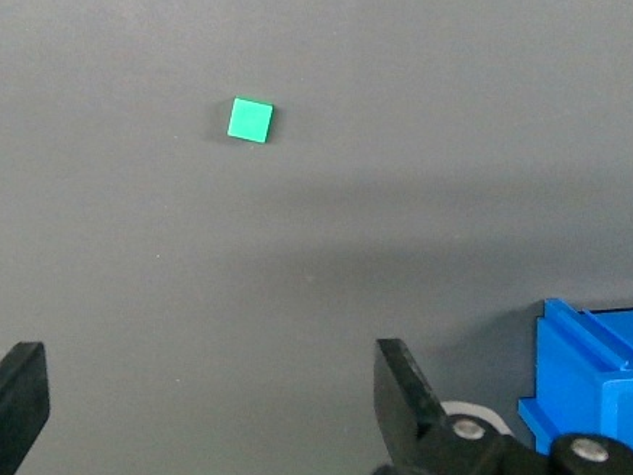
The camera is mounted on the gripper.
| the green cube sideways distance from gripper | right: 13 millimetres |
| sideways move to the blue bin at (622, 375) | right: 313 millimetres |
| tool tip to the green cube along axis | 378 millimetres |
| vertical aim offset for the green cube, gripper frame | up: 77 millimetres |
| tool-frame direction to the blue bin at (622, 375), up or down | down |
